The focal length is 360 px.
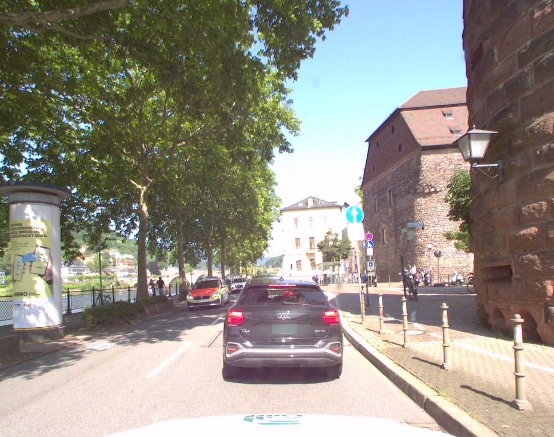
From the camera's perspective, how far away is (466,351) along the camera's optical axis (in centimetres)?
565

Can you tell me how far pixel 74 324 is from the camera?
1301 cm

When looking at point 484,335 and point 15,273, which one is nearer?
point 484,335

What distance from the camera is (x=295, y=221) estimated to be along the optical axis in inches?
2762

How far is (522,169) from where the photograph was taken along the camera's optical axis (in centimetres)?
643

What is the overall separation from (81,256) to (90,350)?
48.9ft

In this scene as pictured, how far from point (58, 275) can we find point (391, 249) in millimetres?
42112

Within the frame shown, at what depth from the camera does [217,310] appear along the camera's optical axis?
1676 cm

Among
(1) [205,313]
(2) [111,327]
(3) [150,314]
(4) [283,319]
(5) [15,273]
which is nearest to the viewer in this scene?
(4) [283,319]

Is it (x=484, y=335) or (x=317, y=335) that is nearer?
(x=317, y=335)

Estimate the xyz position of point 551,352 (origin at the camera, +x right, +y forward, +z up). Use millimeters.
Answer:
(4073, 5268, -1970)

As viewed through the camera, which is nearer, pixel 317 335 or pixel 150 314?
pixel 317 335

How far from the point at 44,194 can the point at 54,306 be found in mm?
3148

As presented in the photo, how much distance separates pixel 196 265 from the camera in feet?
160

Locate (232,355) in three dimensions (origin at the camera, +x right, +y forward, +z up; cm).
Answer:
(-63, 478, -186)

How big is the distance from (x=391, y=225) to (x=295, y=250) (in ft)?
82.9

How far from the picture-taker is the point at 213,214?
38.0 m

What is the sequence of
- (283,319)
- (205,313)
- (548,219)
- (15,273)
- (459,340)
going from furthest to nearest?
(205,313)
(15,273)
(459,340)
(548,219)
(283,319)

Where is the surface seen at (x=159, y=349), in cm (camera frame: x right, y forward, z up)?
(-262, 764, -286)

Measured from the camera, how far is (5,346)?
7.43 m

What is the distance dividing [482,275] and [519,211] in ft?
5.85

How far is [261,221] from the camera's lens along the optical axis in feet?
125

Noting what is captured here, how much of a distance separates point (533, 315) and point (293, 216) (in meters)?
64.2
